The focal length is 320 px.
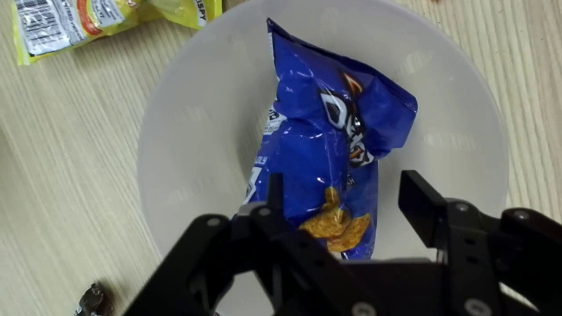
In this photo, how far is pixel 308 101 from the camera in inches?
6.47

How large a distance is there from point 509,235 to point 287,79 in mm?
115

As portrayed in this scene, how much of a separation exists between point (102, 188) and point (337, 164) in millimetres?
217

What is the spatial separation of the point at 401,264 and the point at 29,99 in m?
0.312

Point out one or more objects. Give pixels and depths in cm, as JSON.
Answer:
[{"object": "blue chip bag", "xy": [303, 140], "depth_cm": 16.8}]

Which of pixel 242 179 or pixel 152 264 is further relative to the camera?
pixel 152 264

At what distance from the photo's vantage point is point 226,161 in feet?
0.848

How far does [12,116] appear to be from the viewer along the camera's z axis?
27.3 centimetres

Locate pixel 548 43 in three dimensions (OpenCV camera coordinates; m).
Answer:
(0.184, -0.080, 0.224)

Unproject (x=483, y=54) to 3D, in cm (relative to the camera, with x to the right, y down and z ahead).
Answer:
(14.3, -7.4, 22.9)

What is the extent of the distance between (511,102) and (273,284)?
227 millimetres

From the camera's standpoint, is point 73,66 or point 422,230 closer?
point 422,230

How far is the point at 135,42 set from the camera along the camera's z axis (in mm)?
251

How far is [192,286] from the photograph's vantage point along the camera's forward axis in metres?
0.088

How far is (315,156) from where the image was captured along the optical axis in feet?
0.548

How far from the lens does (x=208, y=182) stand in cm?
25.3

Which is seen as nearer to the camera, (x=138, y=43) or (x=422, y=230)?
(x=422, y=230)

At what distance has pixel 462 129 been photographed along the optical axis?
204 mm
